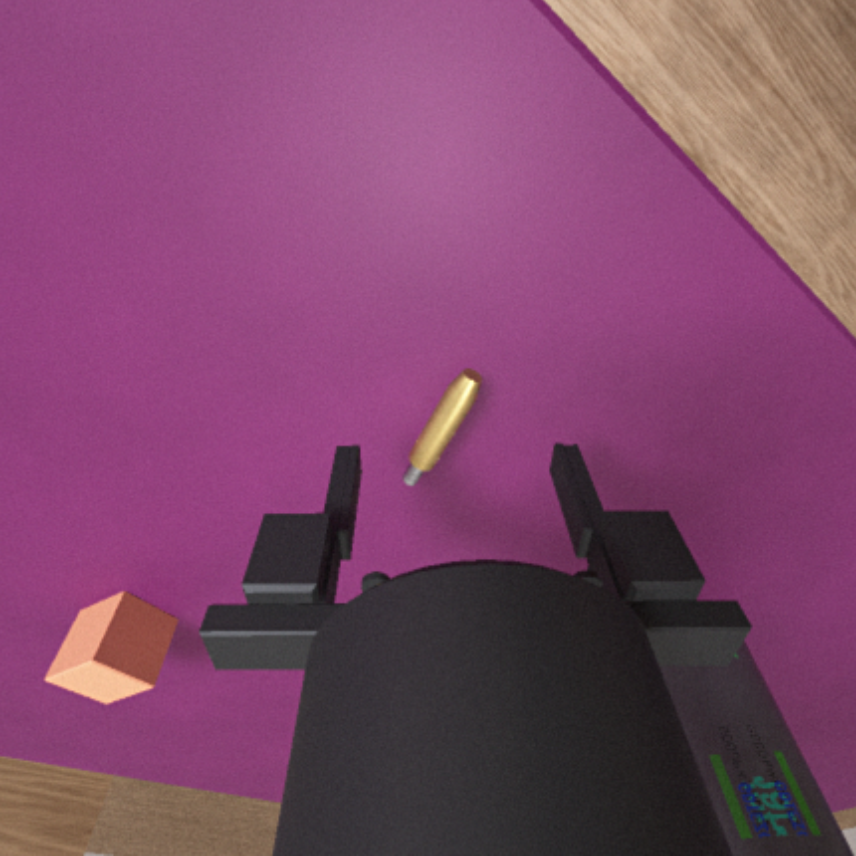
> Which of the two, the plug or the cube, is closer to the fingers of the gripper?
plug
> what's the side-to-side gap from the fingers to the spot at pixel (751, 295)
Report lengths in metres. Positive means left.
-0.080
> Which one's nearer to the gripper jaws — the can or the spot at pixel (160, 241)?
spot at pixel (160, 241)
